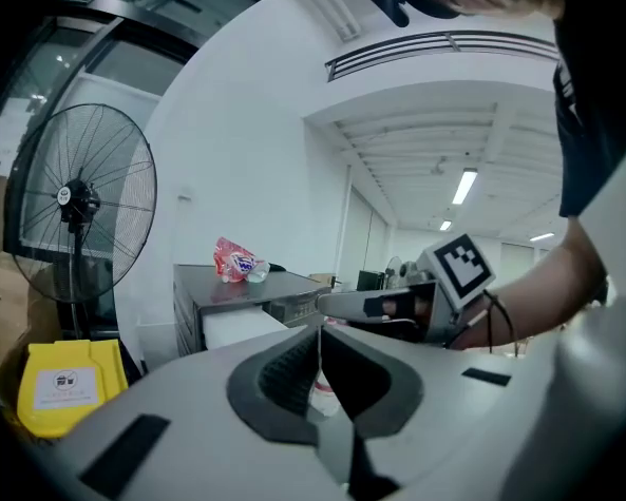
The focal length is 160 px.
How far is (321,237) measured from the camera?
2.034 metres

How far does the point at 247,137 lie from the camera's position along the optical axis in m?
1.041

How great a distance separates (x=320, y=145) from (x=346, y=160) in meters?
0.690

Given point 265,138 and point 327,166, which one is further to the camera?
point 327,166

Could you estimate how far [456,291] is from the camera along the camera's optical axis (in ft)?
0.370

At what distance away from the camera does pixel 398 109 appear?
4.093 ft

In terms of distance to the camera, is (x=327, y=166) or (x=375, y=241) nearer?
(x=327, y=166)

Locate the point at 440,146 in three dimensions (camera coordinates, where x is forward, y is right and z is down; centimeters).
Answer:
(154.0, 172.0, -140.1)

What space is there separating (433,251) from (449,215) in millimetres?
5166

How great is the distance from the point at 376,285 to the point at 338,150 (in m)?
2.273

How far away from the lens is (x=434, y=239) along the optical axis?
4.334m

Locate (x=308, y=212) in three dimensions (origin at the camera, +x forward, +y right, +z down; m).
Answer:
(1.762, -0.048, -0.430)

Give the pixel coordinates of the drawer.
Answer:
[235, 328]

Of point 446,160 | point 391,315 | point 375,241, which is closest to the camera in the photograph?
point 391,315

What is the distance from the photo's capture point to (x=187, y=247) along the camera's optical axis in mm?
880

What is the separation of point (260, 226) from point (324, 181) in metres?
1.083

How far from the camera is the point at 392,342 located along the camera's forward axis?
77 mm

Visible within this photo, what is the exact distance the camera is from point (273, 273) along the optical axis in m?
0.862
